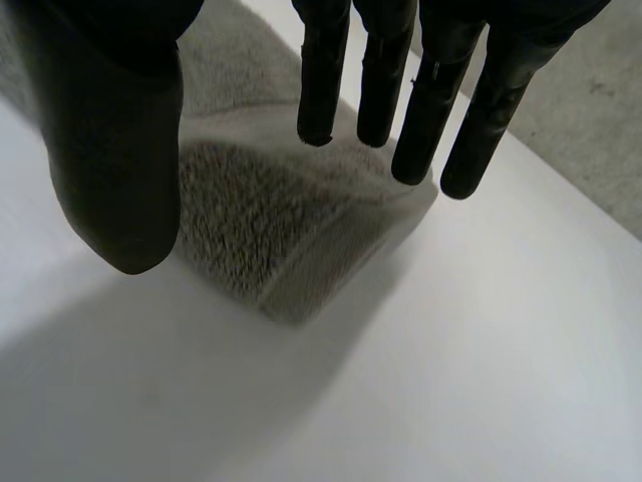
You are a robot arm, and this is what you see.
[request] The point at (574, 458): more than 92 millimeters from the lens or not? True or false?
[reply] true
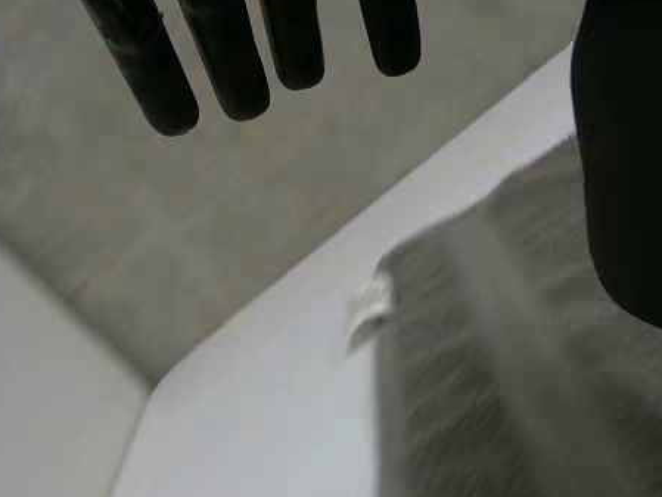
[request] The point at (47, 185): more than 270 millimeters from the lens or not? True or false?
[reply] true
